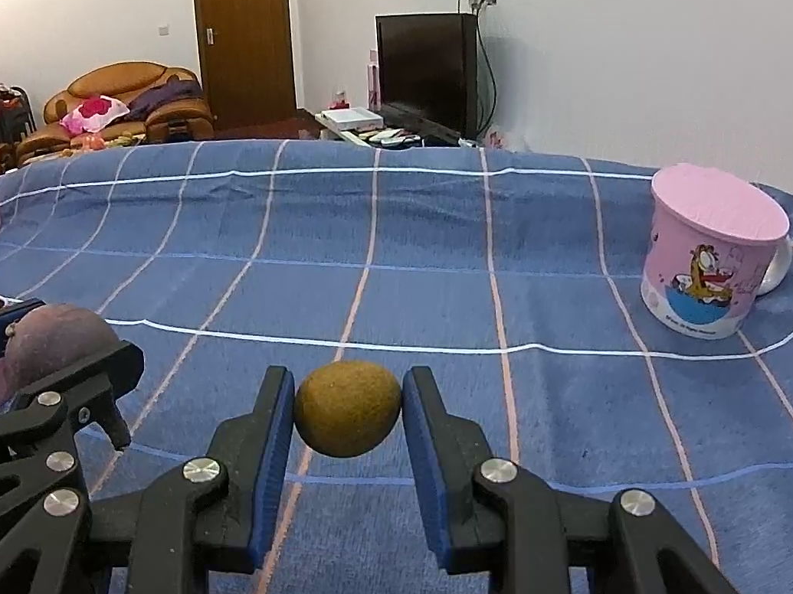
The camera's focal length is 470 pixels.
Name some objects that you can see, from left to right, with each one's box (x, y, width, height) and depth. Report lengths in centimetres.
1. brown leather sofa: [16, 61, 199, 102]; 314.9 cm
2. pink floral pillow: [60, 96, 69, 41]; 305.4 cm
3. white box: [316, 107, 68, 25]; 214.9 cm
4. black television: [376, 13, 104, 128]; 165.5 cm
5. pink cup with lid: [641, 164, 148, 175]; 19.9 cm

